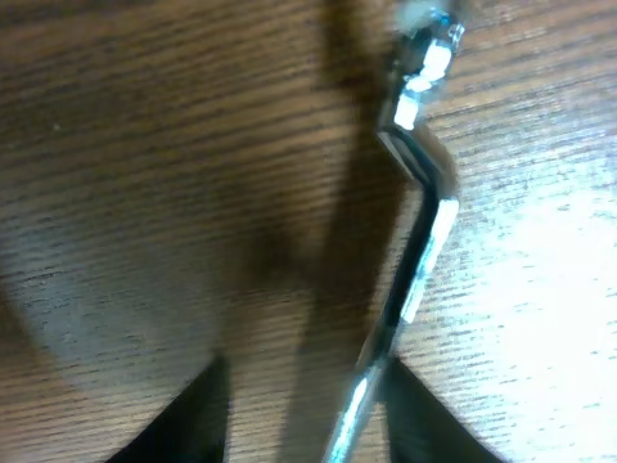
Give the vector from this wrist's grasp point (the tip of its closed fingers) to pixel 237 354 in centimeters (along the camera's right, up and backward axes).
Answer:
(-1.6, 0.6, 0.0)

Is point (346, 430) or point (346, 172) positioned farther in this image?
point (346, 430)

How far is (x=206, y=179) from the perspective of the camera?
0.078 meters

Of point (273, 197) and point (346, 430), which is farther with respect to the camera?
point (346, 430)

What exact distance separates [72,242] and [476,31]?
0.085 meters

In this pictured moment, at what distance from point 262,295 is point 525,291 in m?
0.055

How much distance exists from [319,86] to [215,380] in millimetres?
59

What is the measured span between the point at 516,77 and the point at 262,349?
74 millimetres

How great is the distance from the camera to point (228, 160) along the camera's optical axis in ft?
0.252

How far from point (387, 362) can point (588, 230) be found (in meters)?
0.049

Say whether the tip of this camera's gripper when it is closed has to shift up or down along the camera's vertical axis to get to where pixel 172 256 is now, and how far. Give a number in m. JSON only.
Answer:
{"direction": "up", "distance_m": 0.029}

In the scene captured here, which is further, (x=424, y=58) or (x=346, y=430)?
(x=346, y=430)

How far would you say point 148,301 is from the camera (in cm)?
9.0

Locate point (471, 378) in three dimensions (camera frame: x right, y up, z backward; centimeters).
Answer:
(3.8, -3.4, -9.8)

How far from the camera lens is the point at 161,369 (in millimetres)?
98

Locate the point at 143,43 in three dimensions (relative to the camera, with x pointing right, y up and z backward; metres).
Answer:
(-0.028, 0.031, -0.069)

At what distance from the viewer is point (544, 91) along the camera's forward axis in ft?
0.234

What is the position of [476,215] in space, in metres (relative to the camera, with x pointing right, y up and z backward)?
(0.032, 0.003, -0.081)

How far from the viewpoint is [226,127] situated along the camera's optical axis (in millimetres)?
74

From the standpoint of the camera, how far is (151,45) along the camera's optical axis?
0.226 feet

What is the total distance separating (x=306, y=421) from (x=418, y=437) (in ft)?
0.143

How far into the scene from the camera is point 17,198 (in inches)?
3.16

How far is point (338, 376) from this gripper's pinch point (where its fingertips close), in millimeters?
8

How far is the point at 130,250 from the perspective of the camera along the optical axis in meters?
0.085

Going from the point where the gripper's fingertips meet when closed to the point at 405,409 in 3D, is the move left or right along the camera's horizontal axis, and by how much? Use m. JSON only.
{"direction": "right", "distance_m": 0.018}
